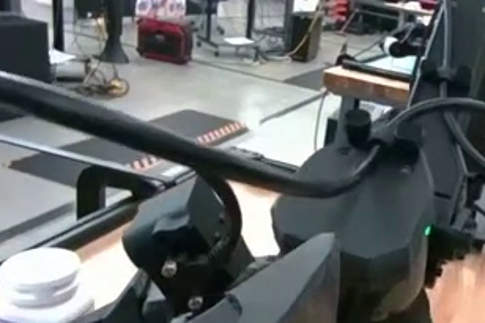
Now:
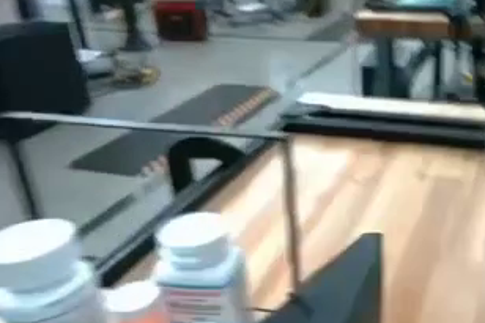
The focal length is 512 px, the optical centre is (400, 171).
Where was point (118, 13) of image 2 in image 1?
[101, 22]
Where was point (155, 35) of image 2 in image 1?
[135, 50]
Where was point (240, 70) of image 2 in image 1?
[212, 99]
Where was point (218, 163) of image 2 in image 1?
[127, 194]
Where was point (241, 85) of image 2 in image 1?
[209, 115]
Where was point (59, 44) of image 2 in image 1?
[31, 41]
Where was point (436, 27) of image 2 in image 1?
[402, 95]
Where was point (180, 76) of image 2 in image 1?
[149, 94]
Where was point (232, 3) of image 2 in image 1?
[220, 34]
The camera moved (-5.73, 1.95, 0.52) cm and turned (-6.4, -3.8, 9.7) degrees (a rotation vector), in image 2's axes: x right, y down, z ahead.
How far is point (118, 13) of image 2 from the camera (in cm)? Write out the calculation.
Match in image 1: (101, 22)
Lens distortion: small
Corrected for the turn = (101, 22) rotated by (6.4, 3.8, -9.7) degrees = (111, 15)
Parallax in x = 111 - 118 = -7 px, too small to triangulate
Depth by eye ≈ 400.5 cm
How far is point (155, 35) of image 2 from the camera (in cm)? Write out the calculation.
Match in image 1: (135, 50)
Lens distortion: small
Corrected for the turn = (135, 50) rotated by (6.4, 3.8, -9.7) degrees = (149, 37)
Parallax in x = 149 - 155 = -6 px, too small to triangulate
Depth by eye ≈ 466.4 cm
